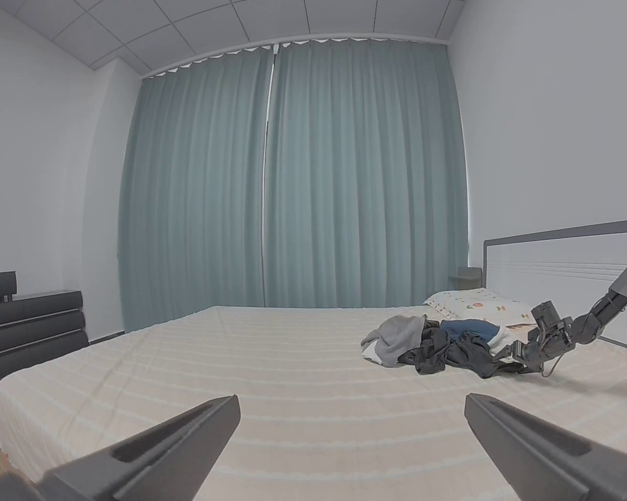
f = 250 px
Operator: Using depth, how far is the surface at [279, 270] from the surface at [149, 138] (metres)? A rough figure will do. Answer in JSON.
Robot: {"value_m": 2.0}
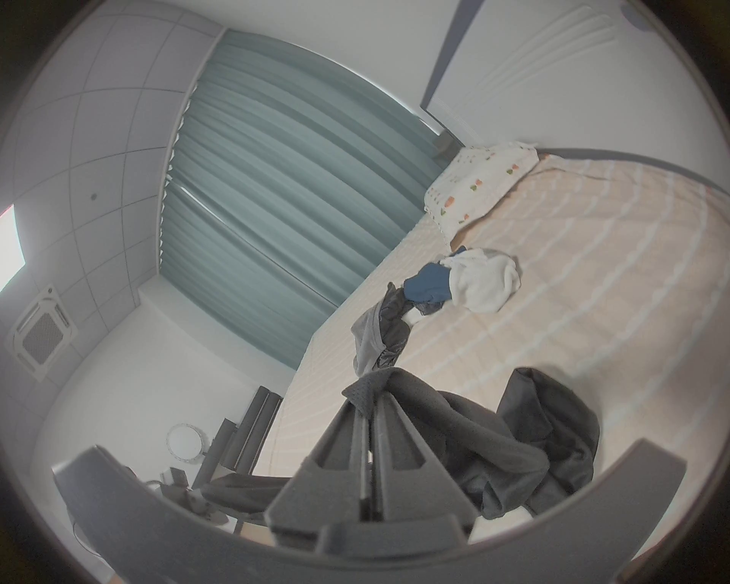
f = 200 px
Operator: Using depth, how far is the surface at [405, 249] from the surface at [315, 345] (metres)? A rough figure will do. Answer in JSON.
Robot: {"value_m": 1.0}
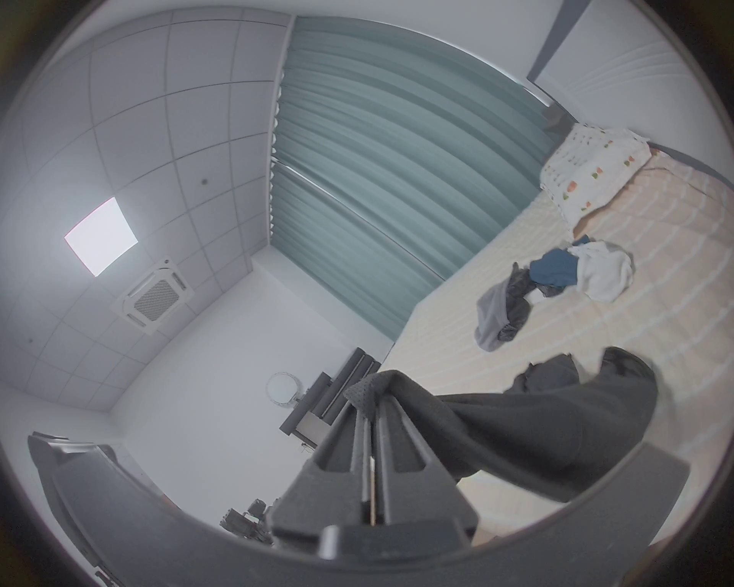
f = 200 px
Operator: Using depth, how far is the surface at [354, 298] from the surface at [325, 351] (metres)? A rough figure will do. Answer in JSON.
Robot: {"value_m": 1.0}
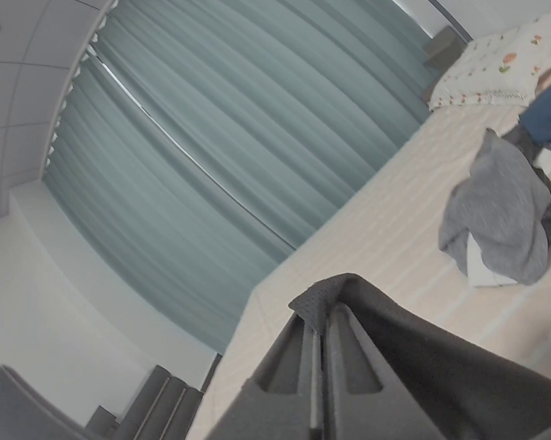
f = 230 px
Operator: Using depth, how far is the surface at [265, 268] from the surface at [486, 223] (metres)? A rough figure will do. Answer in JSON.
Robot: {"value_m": 1.6}
